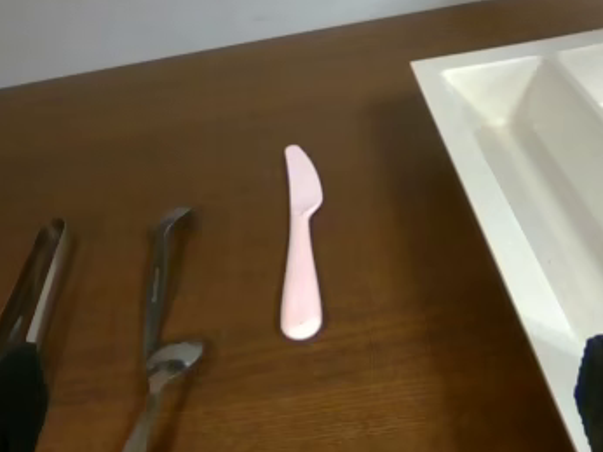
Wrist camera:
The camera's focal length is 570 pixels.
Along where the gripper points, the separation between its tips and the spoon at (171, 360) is 5.8in.
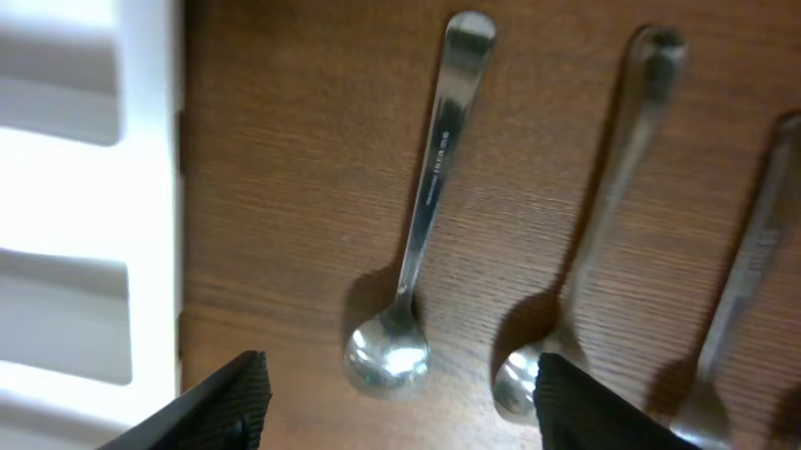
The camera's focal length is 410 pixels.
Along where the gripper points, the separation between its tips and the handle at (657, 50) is 3.9in.
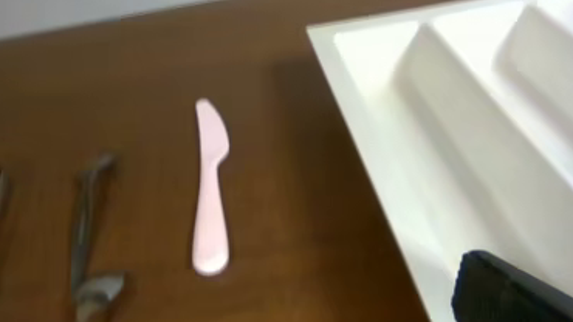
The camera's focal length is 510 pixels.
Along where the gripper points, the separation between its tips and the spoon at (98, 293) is 5.6in.
